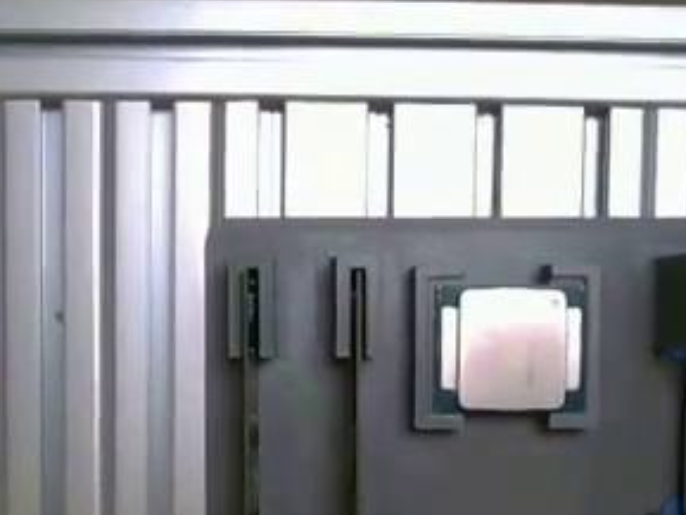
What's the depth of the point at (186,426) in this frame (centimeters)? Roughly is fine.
~34cm.
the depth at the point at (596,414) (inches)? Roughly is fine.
~13in.
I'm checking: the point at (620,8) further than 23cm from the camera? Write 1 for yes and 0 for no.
1
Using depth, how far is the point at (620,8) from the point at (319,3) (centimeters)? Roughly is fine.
~11cm.
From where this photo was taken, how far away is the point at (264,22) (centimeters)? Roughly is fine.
~35cm.
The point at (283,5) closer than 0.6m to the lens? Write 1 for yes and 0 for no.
1
